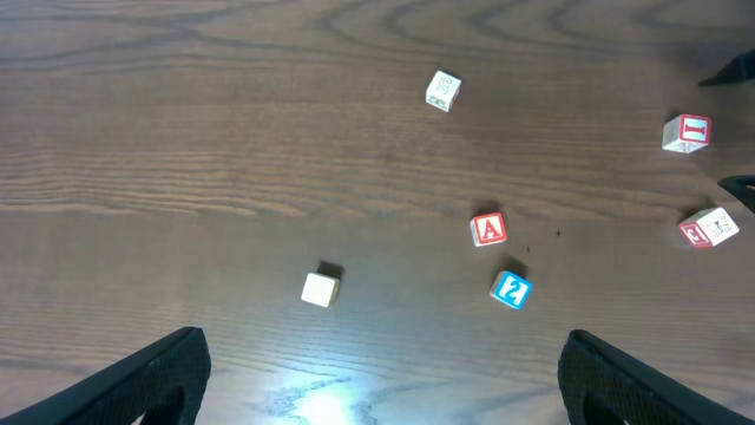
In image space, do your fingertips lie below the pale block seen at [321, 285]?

Yes.

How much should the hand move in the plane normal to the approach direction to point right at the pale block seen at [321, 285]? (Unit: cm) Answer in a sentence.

The alignment correction needed for the pale block seen at [321, 285] in the gripper's frame is 6.4 cm left and 18.0 cm down.

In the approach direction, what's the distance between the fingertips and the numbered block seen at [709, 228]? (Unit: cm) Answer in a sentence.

In the pointing direction, the distance still to close between the jaws and the numbered block seen at [709, 228] is 27.0 cm.

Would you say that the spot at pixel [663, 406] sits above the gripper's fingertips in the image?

No.

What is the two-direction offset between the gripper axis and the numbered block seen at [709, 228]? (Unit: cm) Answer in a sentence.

Aligning the claw with the numbered block seen at [709, 228] in the gripper frame takes 33.5 cm right and 11.2 cm down.

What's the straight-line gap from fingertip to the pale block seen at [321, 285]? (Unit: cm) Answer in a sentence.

Measured at the fingertips, my distance to the pale block seen at [321, 285] is 32.9 cm.

